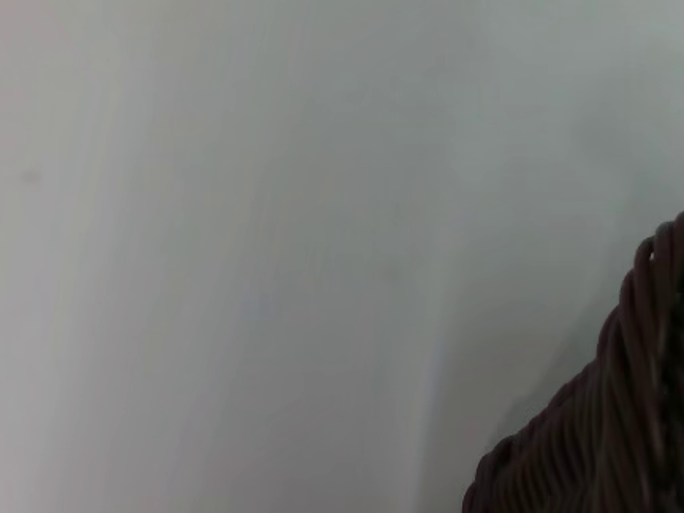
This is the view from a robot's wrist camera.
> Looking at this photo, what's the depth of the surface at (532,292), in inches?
13.2
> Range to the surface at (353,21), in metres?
0.342
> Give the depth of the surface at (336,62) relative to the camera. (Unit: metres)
0.334
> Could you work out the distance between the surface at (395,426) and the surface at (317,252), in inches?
2.4
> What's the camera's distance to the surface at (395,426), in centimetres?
30.1
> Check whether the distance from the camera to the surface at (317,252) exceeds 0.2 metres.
Yes.
